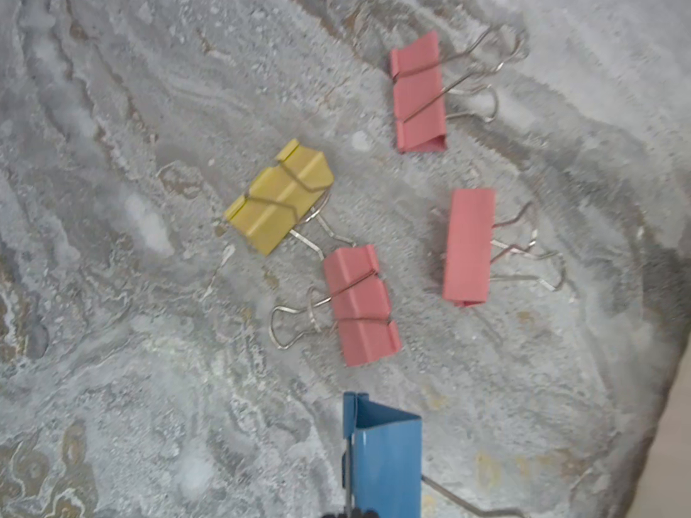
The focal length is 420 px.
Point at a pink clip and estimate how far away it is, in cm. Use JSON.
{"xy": [369, 335], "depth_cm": 19.0}
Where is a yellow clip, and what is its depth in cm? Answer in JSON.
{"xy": [290, 186], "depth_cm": 19.0}
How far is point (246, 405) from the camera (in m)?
0.198
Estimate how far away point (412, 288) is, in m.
0.213
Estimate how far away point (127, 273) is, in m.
0.199
